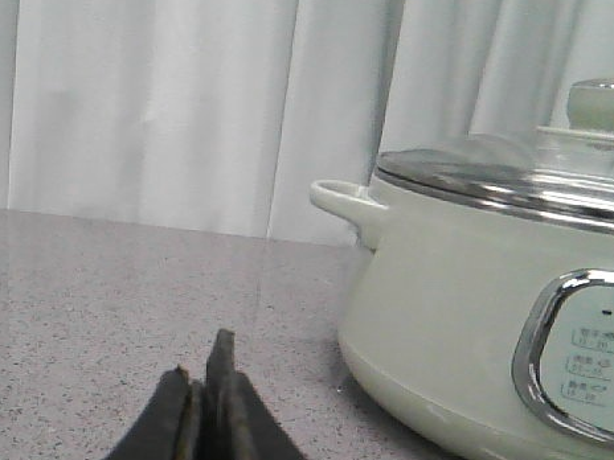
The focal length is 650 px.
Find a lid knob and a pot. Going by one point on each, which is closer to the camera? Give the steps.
Lid knob: at (600, 105), depth ~ 34.6 cm
Pot: at (488, 323), depth ~ 29.6 cm
Comparison: 29.6 < 34.6
Answer: pot
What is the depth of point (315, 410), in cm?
37.4
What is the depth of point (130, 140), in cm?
78.0
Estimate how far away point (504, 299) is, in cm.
29.0
